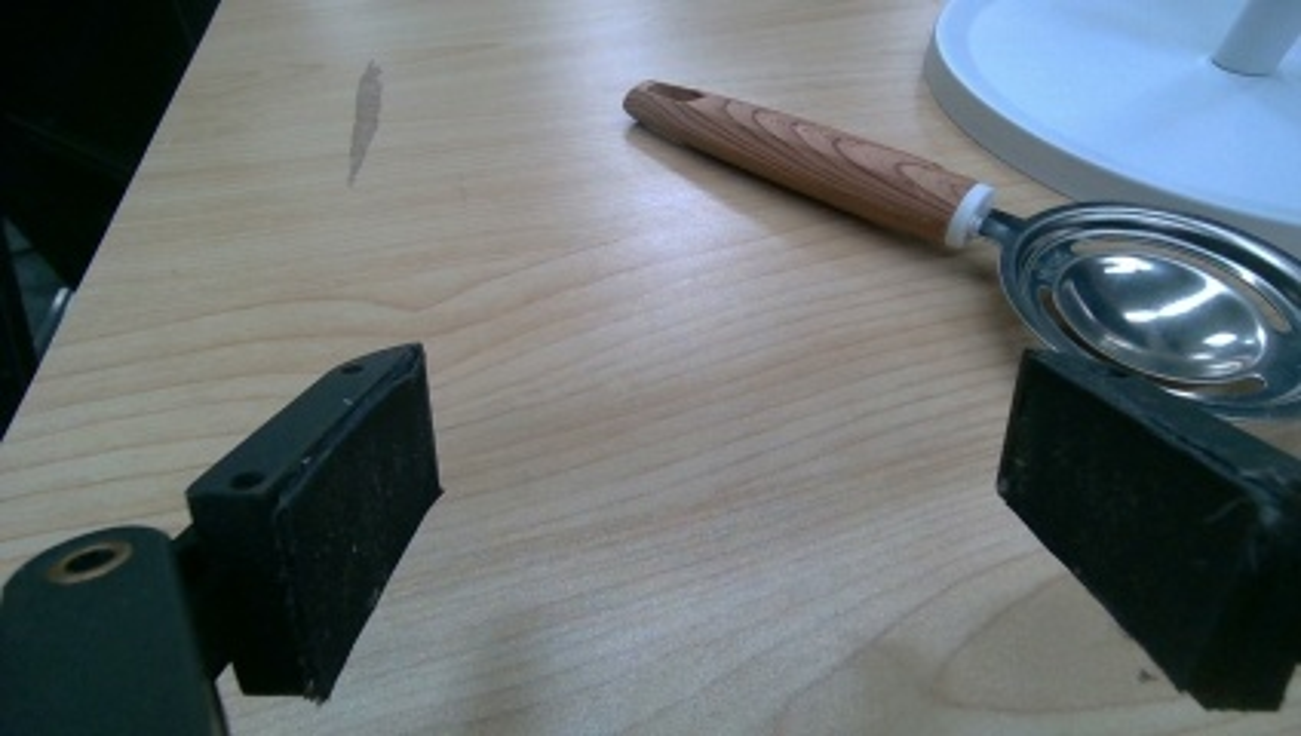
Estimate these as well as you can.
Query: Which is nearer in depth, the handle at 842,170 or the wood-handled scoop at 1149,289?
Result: The wood-handled scoop, I think.
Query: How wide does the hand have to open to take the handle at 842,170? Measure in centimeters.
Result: Approximately 2.0 cm.
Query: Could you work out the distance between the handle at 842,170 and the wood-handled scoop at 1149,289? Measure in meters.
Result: Just about 0.079 m.
